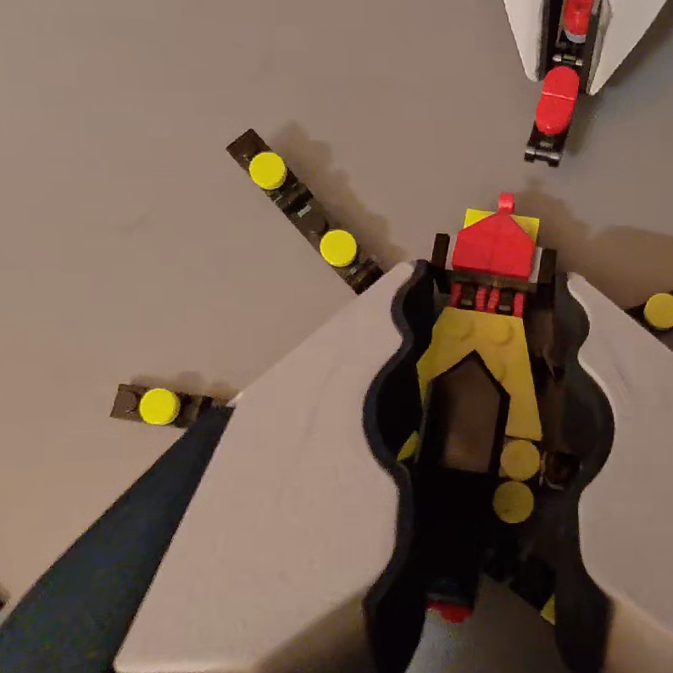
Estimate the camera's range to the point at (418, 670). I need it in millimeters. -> 141
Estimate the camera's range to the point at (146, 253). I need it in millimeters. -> 183
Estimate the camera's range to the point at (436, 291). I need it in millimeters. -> 149
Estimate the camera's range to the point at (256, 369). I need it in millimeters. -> 167
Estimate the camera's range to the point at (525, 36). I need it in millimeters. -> 146
